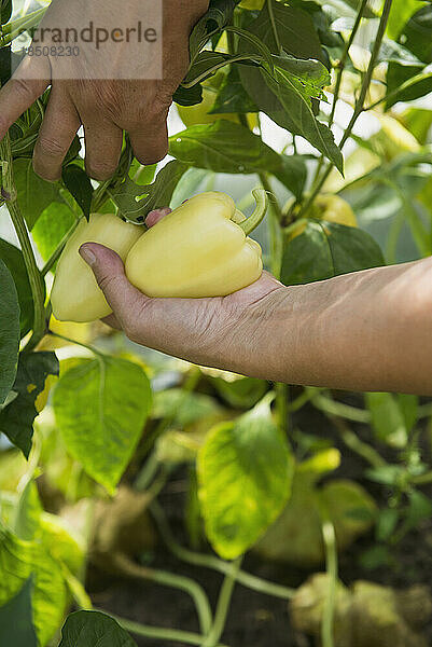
Input: Given the second yellow bell pepper at (198, 249) and the green leaf at (242, 480), return the one farther from the camera.
A: the green leaf
B: the second yellow bell pepper
Output: A
Input: Of the two, the spot at pixel (129, 499) and the spot at pixel (137, 3), which is closest to the camera?
A: the spot at pixel (129, 499)
B: the spot at pixel (137, 3)
Output: B
Input: how far away is the spot at pixel (281, 330) from the camera in this shot
A: 616 millimeters
B: 2483 millimeters
C: 1236 millimeters
Output: A
